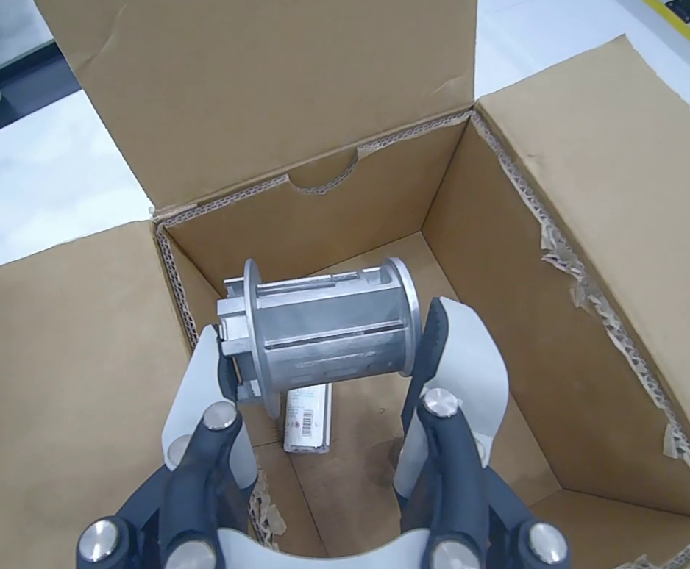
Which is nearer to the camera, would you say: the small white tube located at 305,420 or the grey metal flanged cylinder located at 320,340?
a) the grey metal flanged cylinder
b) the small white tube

a

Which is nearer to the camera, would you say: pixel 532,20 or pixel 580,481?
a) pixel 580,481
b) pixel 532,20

a

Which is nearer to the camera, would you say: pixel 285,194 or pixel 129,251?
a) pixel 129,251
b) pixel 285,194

a

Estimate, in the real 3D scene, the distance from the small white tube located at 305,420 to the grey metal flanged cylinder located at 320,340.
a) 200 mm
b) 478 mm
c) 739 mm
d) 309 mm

a

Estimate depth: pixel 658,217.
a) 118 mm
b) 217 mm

b

